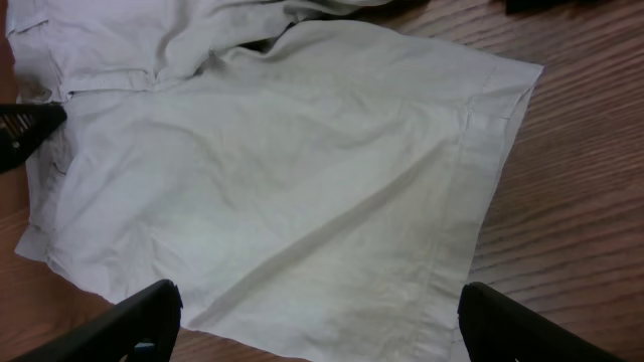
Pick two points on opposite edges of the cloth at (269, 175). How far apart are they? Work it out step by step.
Real size ≈ 31.0 cm
Edges: (228, 336), (310, 21)
Size in pixels = √((310 − 228)² + (336 − 21)²) = 325 px
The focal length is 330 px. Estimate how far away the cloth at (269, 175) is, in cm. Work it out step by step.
Depth = focal length × real size ÷ size in pixels = 330 × 31.0 ÷ 325 = 31.5 cm
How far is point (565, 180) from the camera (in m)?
0.216
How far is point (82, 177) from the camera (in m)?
0.393
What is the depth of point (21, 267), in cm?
46.3
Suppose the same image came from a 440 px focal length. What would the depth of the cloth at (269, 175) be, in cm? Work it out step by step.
Depth = focal length × real size ÷ size in pixels = 440 × 31.0 ÷ 325 = 42.0 cm
